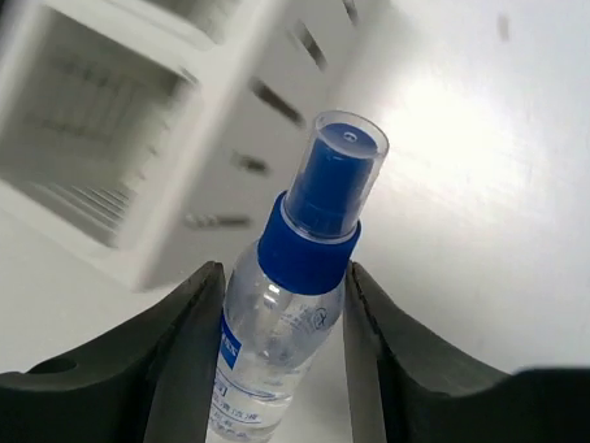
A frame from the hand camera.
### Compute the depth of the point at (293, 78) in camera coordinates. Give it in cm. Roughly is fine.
23

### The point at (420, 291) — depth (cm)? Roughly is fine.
30

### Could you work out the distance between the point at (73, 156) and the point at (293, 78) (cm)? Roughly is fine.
12

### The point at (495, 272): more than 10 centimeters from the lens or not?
yes

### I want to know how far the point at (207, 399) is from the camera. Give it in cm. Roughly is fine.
12

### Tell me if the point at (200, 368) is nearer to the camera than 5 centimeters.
no

